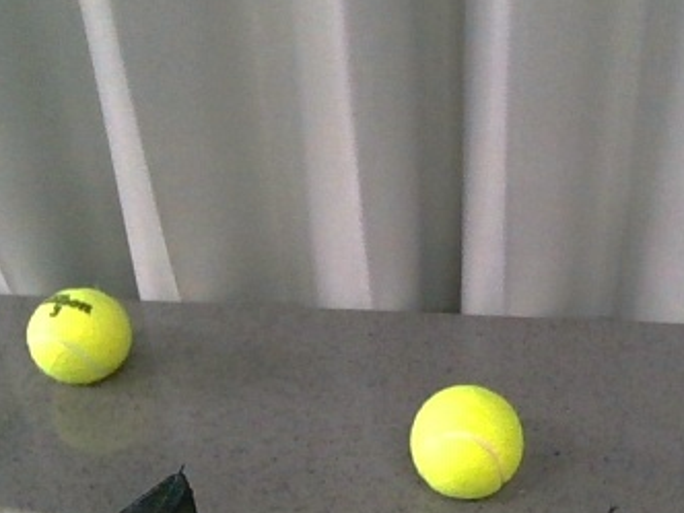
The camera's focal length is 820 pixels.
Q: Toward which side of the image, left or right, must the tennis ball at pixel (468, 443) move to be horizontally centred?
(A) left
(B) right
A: A
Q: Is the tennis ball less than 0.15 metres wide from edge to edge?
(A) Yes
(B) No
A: A
